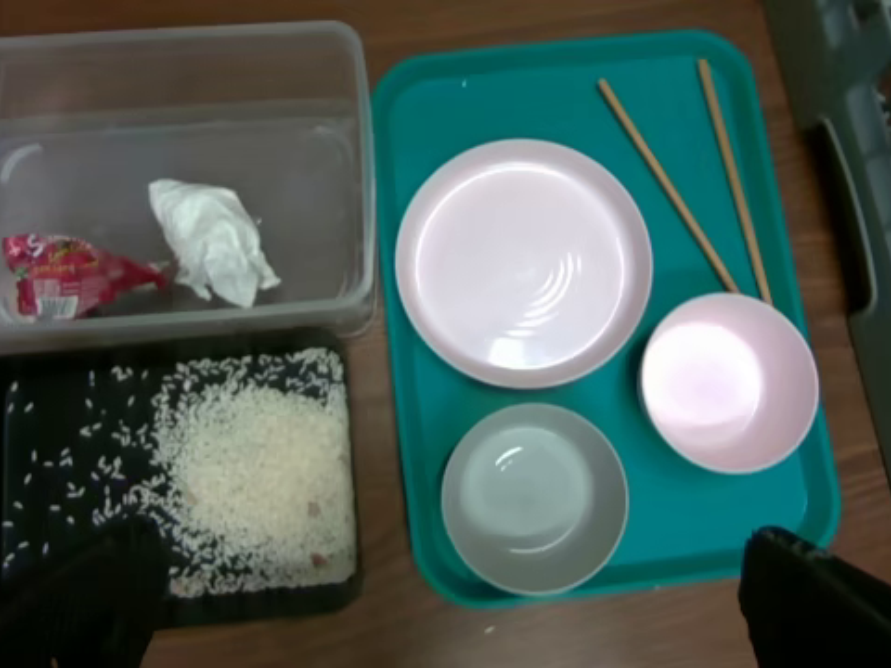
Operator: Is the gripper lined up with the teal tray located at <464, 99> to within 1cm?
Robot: no
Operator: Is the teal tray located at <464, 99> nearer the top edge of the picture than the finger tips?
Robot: yes
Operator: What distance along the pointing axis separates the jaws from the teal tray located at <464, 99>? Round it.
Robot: 44cm
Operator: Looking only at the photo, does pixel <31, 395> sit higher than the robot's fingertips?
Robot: yes
